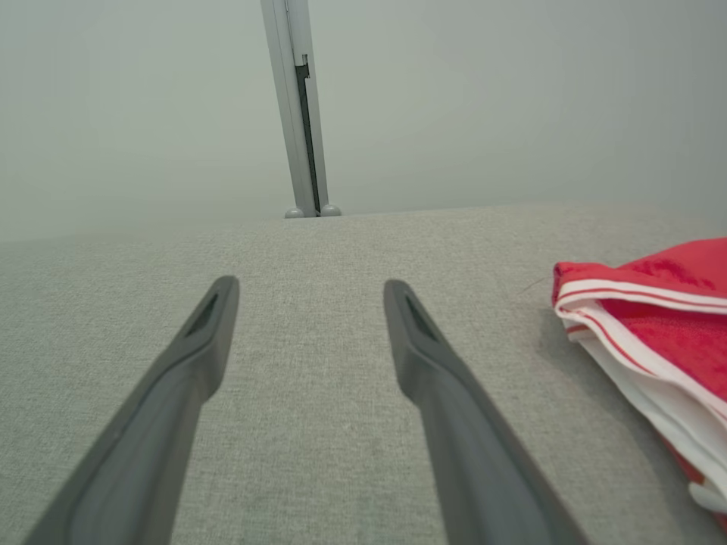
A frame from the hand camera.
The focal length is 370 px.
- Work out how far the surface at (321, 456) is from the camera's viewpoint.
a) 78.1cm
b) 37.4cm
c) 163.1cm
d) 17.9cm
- d
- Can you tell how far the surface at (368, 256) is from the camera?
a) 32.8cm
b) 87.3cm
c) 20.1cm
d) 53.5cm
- a
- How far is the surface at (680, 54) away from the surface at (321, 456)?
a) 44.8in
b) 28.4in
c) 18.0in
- b
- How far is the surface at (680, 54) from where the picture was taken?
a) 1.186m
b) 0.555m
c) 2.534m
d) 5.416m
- b
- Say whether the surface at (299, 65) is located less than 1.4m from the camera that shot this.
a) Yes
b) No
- a
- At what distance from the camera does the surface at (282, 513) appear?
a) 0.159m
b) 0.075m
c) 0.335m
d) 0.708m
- a
